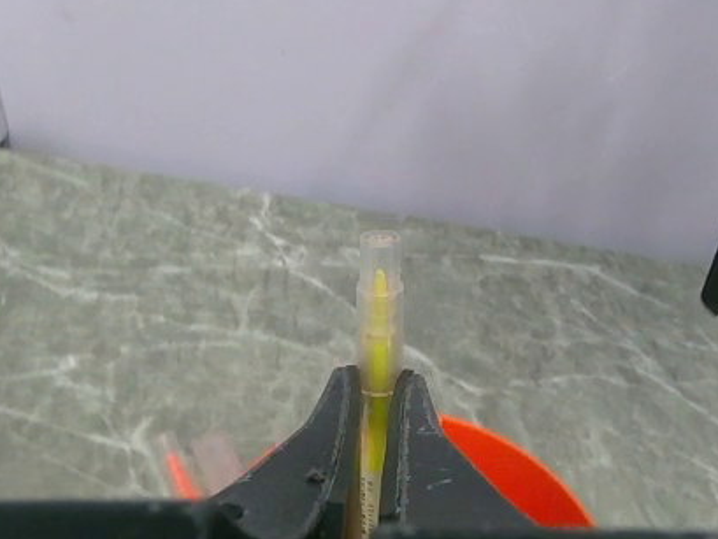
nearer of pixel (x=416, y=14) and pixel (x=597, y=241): pixel (x=416, y=14)
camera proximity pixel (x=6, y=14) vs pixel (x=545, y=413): pixel (x=545, y=413)
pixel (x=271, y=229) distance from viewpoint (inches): 20.8
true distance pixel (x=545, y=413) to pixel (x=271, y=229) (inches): 9.6
